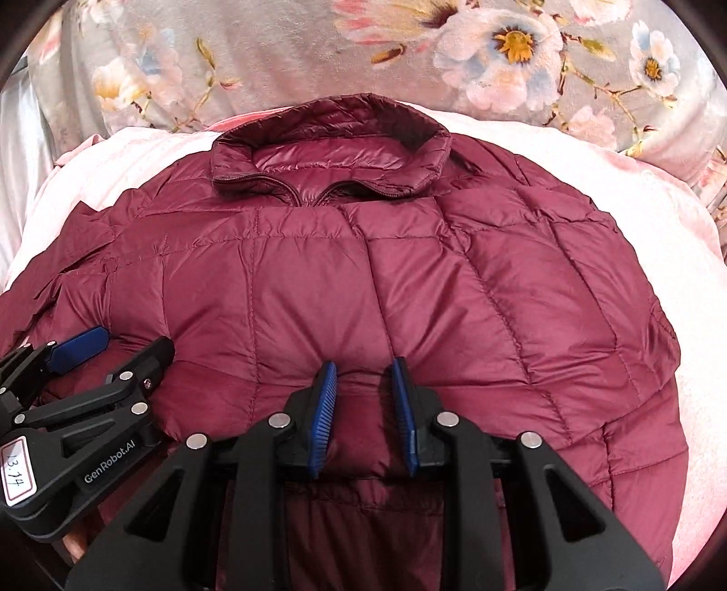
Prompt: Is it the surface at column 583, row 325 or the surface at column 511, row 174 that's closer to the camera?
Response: the surface at column 583, row 325

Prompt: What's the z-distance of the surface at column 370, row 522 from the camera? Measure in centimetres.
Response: 7.4 cm

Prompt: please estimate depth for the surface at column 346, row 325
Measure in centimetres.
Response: 12.5 cm

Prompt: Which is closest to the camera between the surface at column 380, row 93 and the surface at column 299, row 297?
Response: the surface at column 299, row 297

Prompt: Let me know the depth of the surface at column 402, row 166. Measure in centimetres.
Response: 21.9 cm

